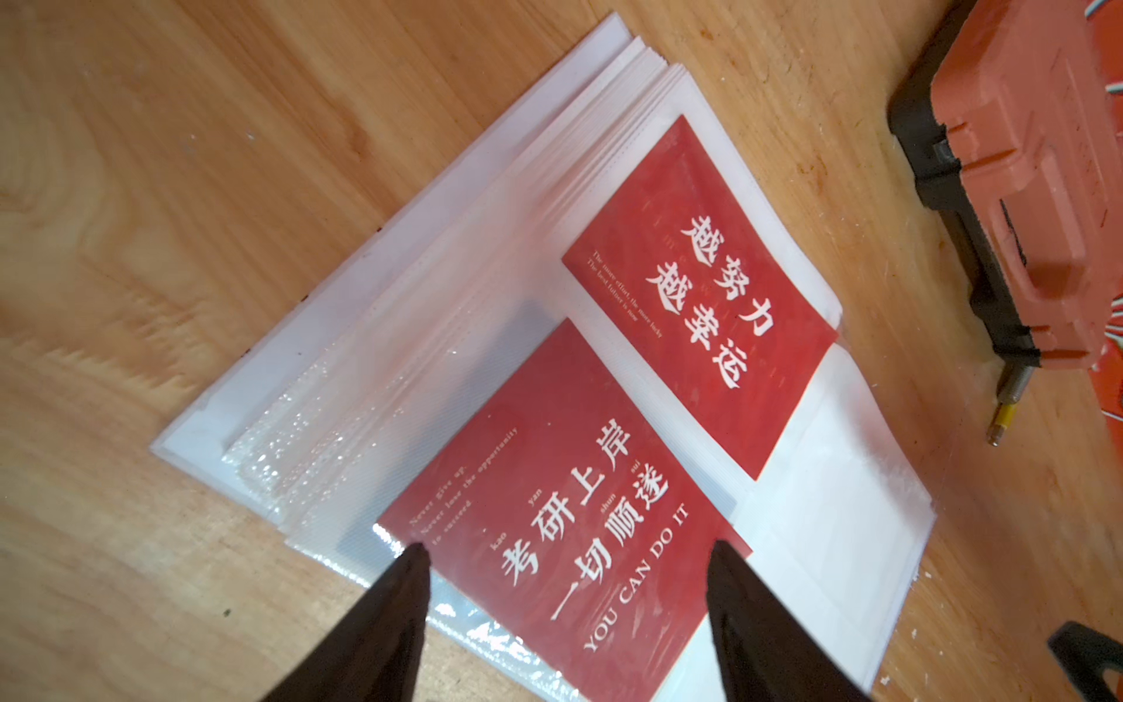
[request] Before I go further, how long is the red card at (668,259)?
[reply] About 149 millimetres.
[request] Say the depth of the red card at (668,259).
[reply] About 191 millimetres.
